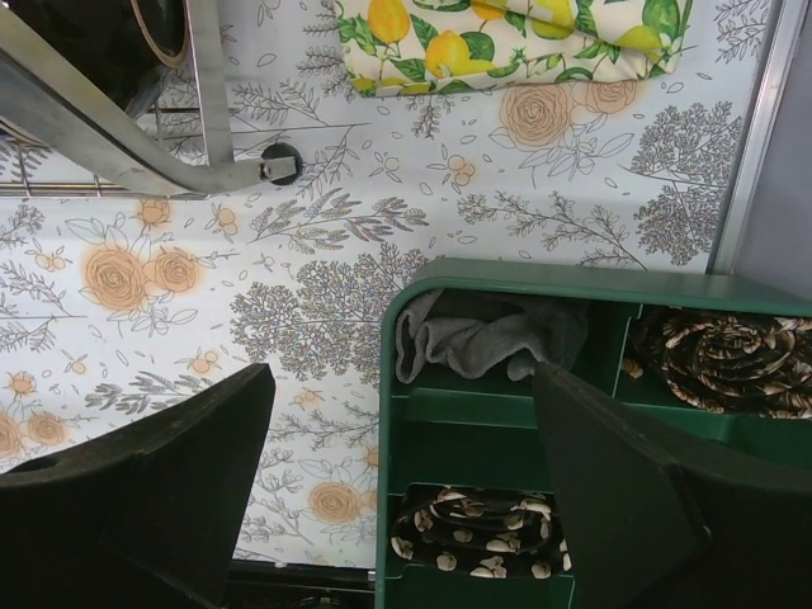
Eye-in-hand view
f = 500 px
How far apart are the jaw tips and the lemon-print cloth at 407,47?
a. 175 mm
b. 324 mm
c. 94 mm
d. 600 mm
a. 175 mm
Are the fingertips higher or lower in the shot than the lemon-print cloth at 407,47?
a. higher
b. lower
b. lower
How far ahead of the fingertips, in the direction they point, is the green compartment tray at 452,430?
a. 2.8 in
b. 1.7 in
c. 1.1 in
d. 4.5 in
a. 2.8 in
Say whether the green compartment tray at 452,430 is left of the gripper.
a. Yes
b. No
b. No
